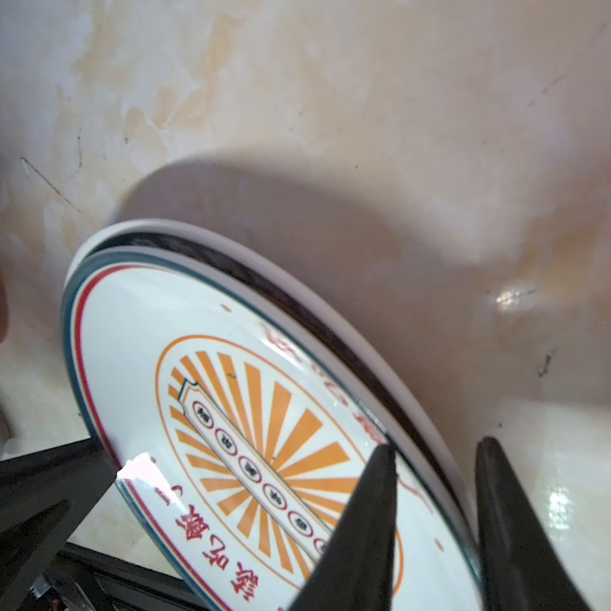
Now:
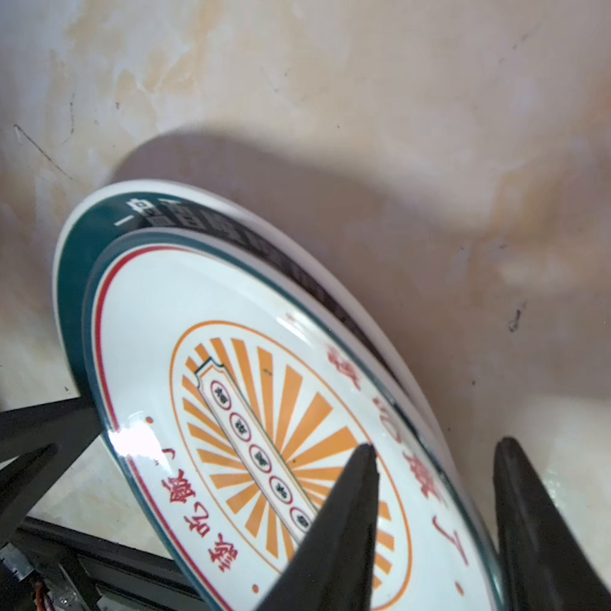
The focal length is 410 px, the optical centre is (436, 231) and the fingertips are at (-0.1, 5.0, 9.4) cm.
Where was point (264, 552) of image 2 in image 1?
[280, 569]
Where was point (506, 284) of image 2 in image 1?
[534, 328]
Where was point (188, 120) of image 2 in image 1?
[197, 155]
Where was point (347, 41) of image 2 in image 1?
[365, 81]
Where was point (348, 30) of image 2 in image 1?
[366, 70]
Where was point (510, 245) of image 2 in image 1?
[539, 291]
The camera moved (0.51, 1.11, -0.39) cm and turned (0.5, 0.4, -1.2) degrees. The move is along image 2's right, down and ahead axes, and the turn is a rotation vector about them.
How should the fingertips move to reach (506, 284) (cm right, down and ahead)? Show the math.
Match in image 1: (534, 328)
Lens distortion: small
With the camera's turn undone = (534, 328) rotated by (-0.5, -0.4, 1.2) degrees = (529, 334)
Disparity in y = 334 - 284 = 50 px
Pixels from centre = 334 - 231 = 103 px
Depth = (focal length * move down - pixels from centre * move ahead) / disparity = (410 * 1.11 - 103 * (-0.39)) / 50 = (455.1 - (-40.17)) / 50 = 495.27 / 50 = 9.9 cm
Right of the camera = (x - centre x) * depth / focal length = (506 - 436) * 9.9 / 410 = 1.7 cm
Down from the camera = (y - centre y) * depth / focal length = (284 - 231) * 9.9 / 410 = 1.3 cm
Offset = (right, down, depth) - fingertips = (1.7, 1.3, 9.9) - (-0.1, 5.0, 9.4) = (1.8, -3.7, 0.5) cm
Would closing now pinch that exact spot? no
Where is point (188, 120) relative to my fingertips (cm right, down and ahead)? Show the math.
Match in image 1: (197, 155)
Lens distortion: small
With the camera's turn undone = (197, 155) rotated by (-0.5, -0.4, 1.2) degrees = (195, 153)
Disparity in y = 153 - 120 = 33 px
Pixels from centre = 153 - 231 = -78 px
Depth = (focal length * move down - pixels from centre * move ahead) / disparity = (410 * 1.11 - (-78) * (-0.39)) / 33 = (455.1 - 30.42) / 33 = 424.68 / 33 = 12.9 cm
Right of the camera ≈ -7.8 cm
Down from the camera ≈ -3.2 cm
Offset = (right, down, depth) - fingertips = (-7.8, -3.2, 12.9) - (-0.1, 5.0, 9.4) = (-7.7, -8.2, 3.5) cm
Would closing now pinch that exact spot? no
